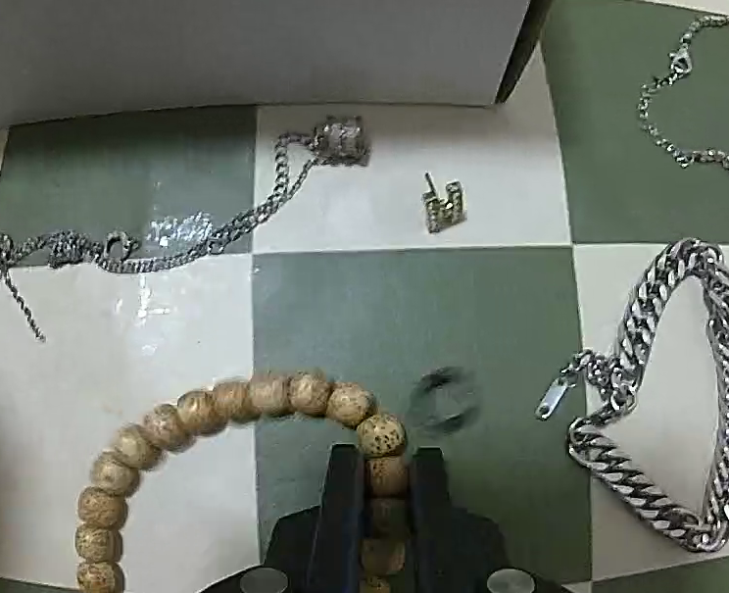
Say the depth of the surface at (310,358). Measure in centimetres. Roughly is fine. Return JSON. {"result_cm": 13}
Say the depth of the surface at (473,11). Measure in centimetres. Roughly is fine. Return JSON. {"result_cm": 11}
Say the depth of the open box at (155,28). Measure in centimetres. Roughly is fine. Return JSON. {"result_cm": 11}
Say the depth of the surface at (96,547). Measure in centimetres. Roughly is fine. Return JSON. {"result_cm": 11}
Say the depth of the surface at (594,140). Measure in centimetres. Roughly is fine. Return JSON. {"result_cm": 14}
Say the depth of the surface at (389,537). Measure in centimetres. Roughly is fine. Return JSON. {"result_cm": 12}
